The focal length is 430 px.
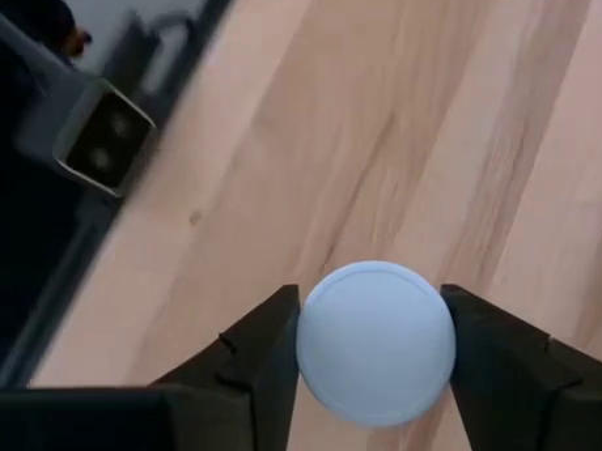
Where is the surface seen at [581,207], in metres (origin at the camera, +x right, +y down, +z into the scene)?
(0.127, -0.008, 0.183)

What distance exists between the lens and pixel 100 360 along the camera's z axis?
0.214 meters

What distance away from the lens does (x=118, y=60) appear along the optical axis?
0.210 m

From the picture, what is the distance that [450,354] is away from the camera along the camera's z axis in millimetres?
90

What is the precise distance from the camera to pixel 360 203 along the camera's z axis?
0.674 ft

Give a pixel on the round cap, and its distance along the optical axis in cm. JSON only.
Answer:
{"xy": [373, 341], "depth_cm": 9.6}

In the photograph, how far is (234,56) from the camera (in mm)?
242

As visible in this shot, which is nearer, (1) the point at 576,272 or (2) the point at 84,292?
(1) the point at 576,272

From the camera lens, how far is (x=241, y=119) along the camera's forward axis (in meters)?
0.231

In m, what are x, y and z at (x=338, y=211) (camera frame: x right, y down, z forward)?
(0.019, -0.007, 0.207)

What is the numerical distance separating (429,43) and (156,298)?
193 millimetres

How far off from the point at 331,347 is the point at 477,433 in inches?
1.36

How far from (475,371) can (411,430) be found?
0.368 ft

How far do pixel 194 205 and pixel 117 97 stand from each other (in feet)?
0.204

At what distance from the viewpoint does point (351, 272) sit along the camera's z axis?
0.101 m

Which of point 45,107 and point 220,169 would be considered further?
point 220,169

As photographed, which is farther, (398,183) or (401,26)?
(401,26)

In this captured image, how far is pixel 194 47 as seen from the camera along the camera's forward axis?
24.8 centimetres
